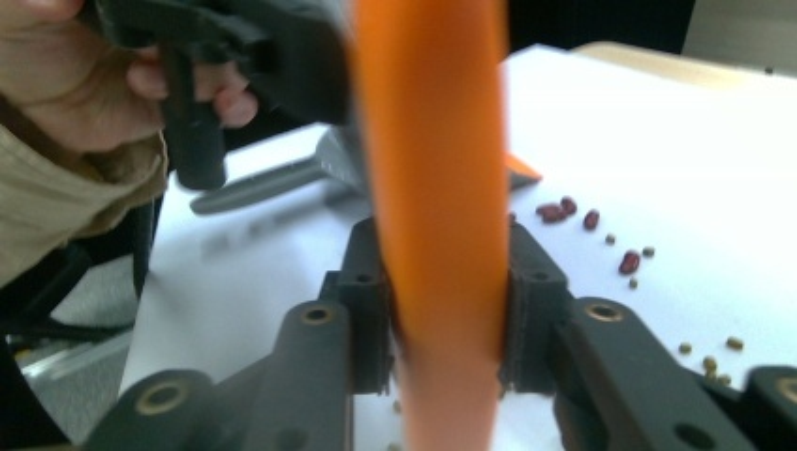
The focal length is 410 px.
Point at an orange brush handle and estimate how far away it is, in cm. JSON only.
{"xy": [429, 42], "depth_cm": 6.1}
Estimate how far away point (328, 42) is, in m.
0.09
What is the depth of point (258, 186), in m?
0.32
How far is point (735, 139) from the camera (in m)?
0.29
